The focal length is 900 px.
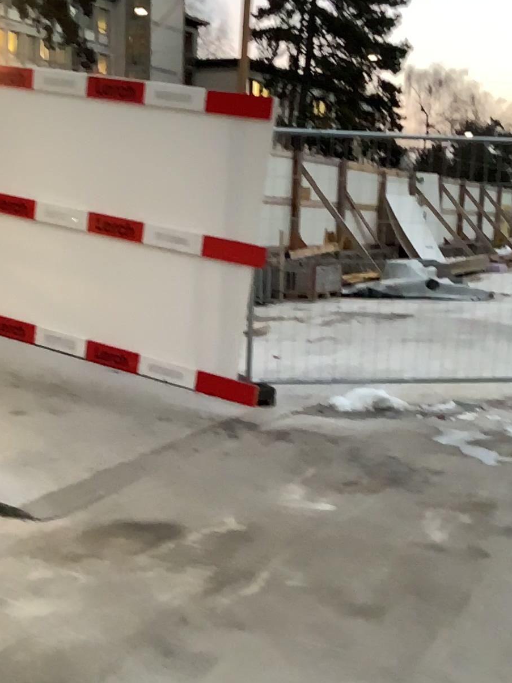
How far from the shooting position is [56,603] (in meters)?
3.24

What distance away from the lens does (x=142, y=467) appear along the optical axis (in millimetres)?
4850

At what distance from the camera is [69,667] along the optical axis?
281cm

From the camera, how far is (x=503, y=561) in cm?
388

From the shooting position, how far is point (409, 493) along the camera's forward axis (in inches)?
186

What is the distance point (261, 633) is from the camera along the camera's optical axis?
3.12 metres

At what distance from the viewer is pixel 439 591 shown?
3547 mm

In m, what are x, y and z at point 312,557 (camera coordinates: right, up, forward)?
(0.24, -0.91, 3.81)

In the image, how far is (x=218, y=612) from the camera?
326 cm

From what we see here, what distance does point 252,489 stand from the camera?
4660 mm
